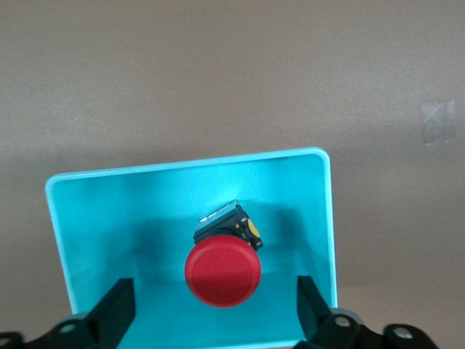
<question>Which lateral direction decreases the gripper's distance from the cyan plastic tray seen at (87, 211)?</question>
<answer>left</answer>
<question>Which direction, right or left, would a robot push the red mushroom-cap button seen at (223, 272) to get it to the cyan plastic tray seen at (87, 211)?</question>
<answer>left</answer>
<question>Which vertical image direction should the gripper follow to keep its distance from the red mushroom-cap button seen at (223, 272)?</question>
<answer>down</answer>
